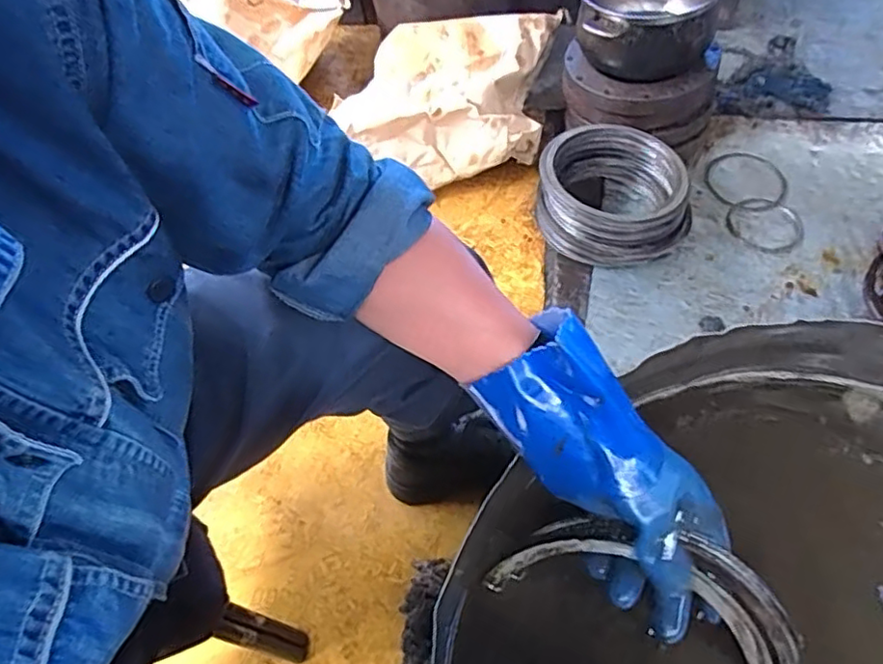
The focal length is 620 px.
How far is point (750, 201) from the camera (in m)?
1.110
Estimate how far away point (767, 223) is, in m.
1.054
